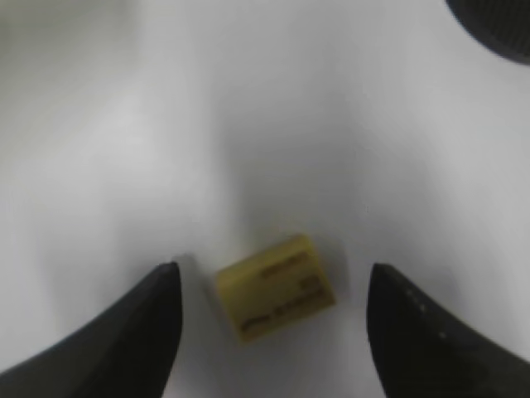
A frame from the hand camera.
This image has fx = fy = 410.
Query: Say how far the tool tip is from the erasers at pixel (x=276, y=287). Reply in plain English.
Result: Roughly 0.3 cm.
